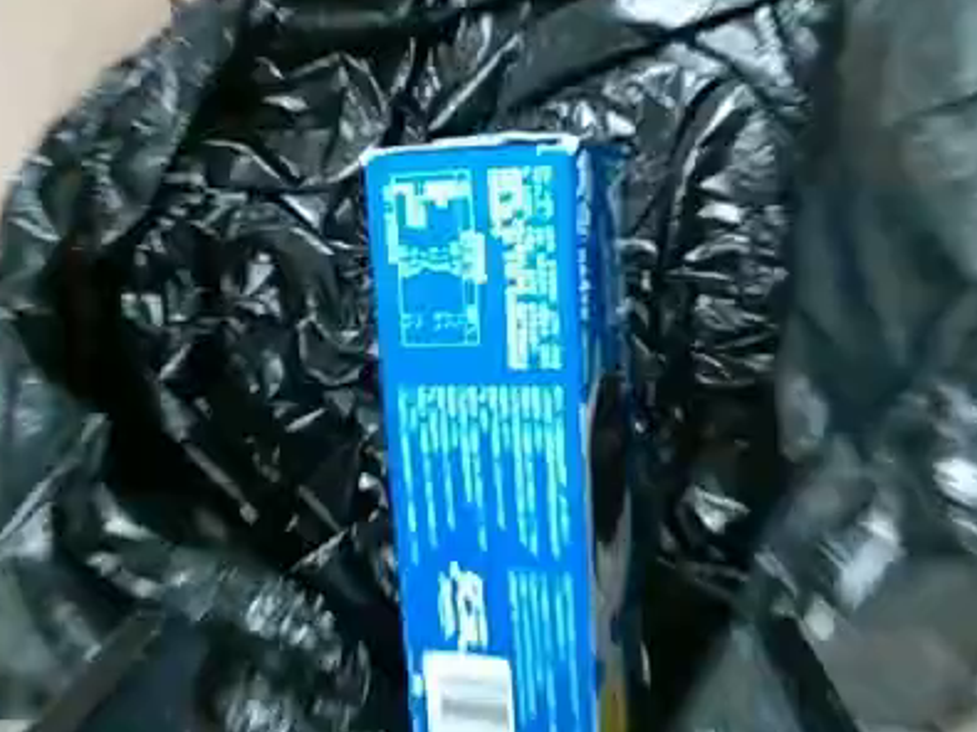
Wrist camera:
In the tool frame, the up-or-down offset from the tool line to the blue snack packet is 0.5 cm up.
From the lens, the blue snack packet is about 24.6 cm away.
